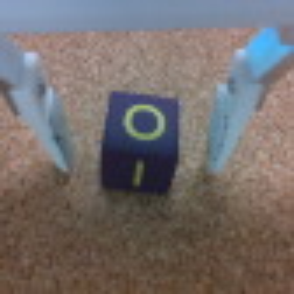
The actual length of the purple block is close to 46 mm.
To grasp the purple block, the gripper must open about 32 mm.
